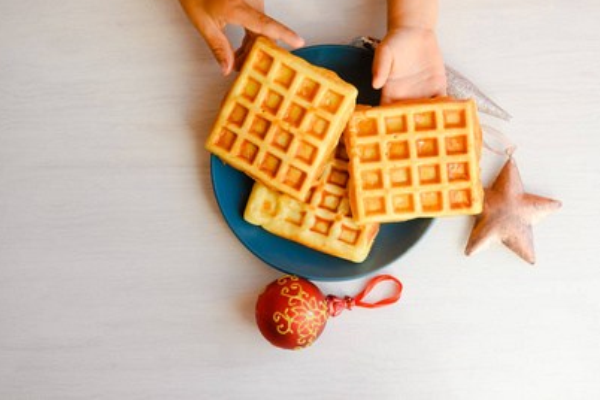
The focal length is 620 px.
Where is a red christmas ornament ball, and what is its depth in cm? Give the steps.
Pixel: (291, 312)
Opposite edges: (282, 278), (300, 348)
Span in pixels = √((300 - 282)² + (348 - 278)²) = 72 px
Real span ≈ 6.2 cm
Distance from the camera = focal length · real span / span in pixels = 620 · 6.2 / 72 = 53.4 cm
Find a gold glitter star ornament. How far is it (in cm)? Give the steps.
Pixel: (509, 215)
Opposite edges: (499, 242), (517, 166)
Span in pixels = √((517 - 499)² + (242 - 166)²) = 78 px
Real span ≈ 7.2 cm
Distance from the camera = focal length · real span / span in pixels = 620 · 7.2 / 78 = 57.2 cm
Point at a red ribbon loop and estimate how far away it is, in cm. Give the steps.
Pixel: (358, 299)
Opposite edges: (329, 308), (402, 285)
Span in pixels = √((402 - 329)² + (308 - 285)²) = 77 px
Real span ≈ 7.0 cm
Distance from the camera = focal length · real span / span in pixels = 620 · 7.0 / 77 = 56.4 cm
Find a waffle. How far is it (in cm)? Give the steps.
Pixel: (281, 120)
Opposite edges: (261, 182), (300, 58)
Span in pixels = √((300 - 261)² + (182 - 58)²) = 130 px
Real span ≈ 11.4 cm
Distance from the camera = focal length · real span / span in pixels = 620 · 11.4 / 130 = 54.4 cm
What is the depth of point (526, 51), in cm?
60.1
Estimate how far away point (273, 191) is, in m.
0.57
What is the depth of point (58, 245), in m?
0.61
